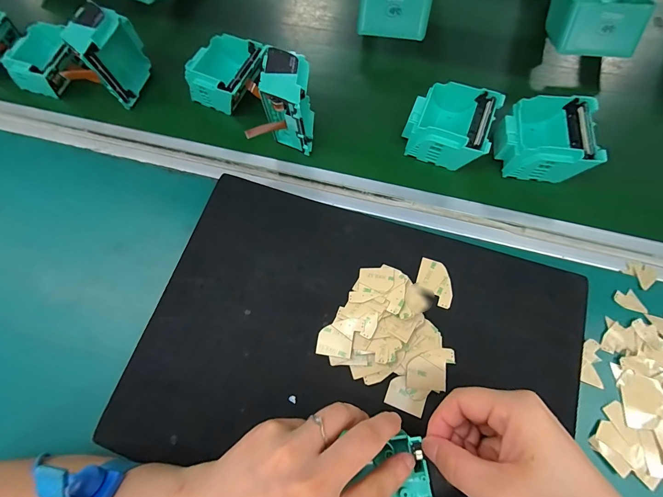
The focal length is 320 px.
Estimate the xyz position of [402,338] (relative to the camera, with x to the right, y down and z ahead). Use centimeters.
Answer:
(5.7, 7.2, 25.9)

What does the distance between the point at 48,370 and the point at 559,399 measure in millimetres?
1264

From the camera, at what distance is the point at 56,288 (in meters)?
0.934

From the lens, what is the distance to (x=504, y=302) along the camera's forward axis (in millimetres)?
270

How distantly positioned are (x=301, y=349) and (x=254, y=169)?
0.613 feet

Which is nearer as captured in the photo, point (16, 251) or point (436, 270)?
point (436, 270)

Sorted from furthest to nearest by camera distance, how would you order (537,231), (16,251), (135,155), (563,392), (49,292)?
(49,292) → (16,251) → (135,155) → (537,231) → (563,392)

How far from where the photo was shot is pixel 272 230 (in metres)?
0.301

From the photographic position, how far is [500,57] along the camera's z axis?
0.374m

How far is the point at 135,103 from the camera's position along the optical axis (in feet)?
1.256

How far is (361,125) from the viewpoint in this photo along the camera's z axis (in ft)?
1.269

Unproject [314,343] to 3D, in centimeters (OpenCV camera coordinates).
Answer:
(-1.4, 7.9, 26.8)

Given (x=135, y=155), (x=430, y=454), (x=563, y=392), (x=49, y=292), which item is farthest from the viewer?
(x=49, y=292)

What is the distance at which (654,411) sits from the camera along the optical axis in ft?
0.812

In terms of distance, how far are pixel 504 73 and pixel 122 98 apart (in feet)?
1.437

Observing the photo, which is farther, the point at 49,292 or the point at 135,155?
the point at 49,292

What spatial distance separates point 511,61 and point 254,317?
401 millimetres

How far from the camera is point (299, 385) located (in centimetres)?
25.9

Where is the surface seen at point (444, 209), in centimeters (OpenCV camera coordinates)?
(10.9, -3.8, 31.3)

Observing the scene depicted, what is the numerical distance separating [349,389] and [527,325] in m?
0.154

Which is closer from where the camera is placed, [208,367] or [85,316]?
[208,367]

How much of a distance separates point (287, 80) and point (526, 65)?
0.943ft

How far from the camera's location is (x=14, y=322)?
0.879m
